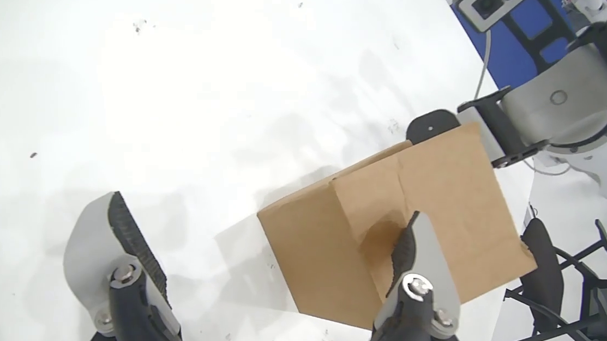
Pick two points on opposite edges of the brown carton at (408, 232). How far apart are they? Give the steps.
True size: about 13.4 cm
Endpoints: (287, 284), (501, 193)
Size in the image = sqrt((501 - 287)^2 + (284 - 193)^2) = 233 px
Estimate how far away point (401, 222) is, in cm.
12.6
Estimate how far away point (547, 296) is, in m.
1.06
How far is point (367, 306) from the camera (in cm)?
13.5
